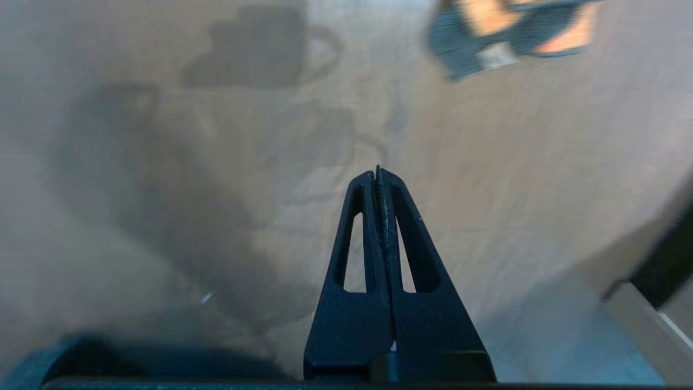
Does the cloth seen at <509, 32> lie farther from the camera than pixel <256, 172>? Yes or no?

No

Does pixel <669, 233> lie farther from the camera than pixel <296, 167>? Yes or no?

Yes

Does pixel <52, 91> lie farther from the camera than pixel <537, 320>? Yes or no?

No

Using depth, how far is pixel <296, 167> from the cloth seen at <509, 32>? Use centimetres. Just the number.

21.8

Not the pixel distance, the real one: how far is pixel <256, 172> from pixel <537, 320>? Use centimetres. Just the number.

49.6

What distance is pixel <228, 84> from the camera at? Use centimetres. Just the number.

28.6

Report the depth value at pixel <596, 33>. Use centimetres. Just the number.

28.3

